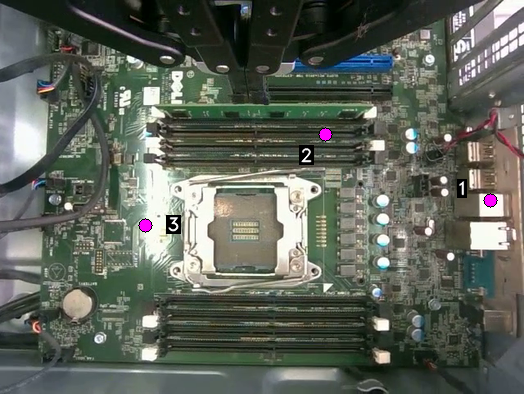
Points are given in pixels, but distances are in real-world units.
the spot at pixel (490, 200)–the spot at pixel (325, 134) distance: 11.0cm
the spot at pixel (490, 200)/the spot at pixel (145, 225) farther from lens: The spot at pixel (145, 225)
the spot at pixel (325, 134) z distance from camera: 22.7cm
